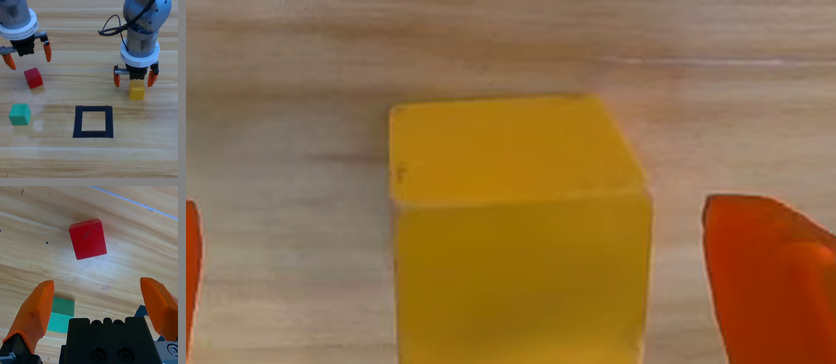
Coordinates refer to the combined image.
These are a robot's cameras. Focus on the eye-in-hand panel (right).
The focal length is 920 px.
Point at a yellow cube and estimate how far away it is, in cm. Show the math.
Pixel: (514, 250)
Edges: (396, 260), (650, 249)
Apparent size = sqrt((650 - 396)**2 + (260 - 249)**2) = 254 px
True size ~ 3.7 cm
Distance from the camera = focal length * true size / apparent size = 920 * 3.7 / 254 = 13.4 cm
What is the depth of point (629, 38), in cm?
16.3
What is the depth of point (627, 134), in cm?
17.1
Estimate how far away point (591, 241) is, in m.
0.132
